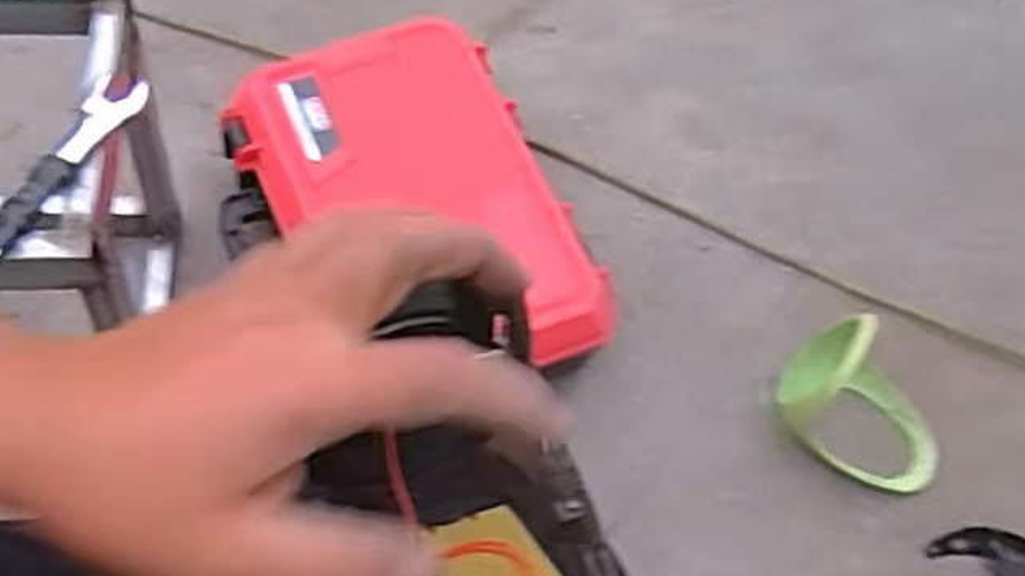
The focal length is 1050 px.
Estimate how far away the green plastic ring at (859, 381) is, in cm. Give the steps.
Opposite edges: (828, 326), (910, 497)
Real span ≈ 16.2 cm
Span in the image = √((910 − 828)² + (497 − 326)²) = 190 px
Depth = focal length × real span / span in the image = 1050 × 16.2 / 190 = 89.5 cm
